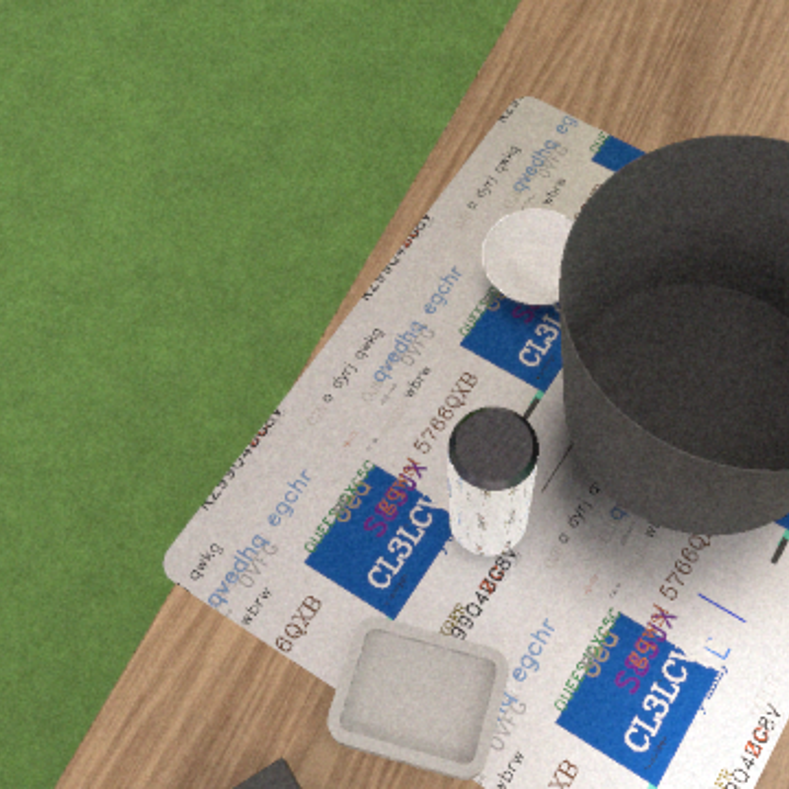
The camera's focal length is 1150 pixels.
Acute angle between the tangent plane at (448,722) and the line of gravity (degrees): 90
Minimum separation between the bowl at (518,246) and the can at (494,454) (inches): 5.3
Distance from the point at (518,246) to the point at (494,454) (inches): 10.2
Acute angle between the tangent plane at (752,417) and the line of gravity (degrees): 90
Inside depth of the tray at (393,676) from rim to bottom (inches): 0.3
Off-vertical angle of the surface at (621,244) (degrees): 6
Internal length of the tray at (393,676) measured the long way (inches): 3.4
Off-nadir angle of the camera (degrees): 25
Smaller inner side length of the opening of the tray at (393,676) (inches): 2.6
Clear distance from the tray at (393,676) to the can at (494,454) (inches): 2.4
